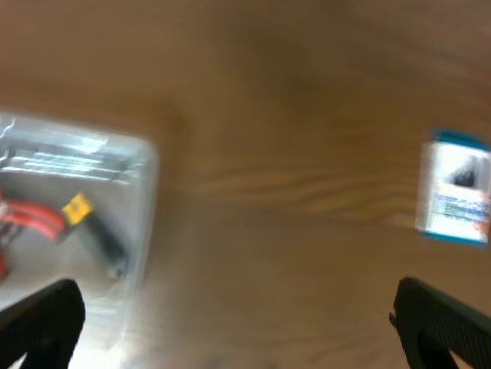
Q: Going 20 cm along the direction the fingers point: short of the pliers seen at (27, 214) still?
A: Yep.
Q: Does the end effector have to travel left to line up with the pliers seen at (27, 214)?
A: Yep.
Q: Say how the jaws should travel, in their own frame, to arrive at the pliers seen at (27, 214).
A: Left 22.7 cm; down 11.1 cm; forward 24.2 cm.
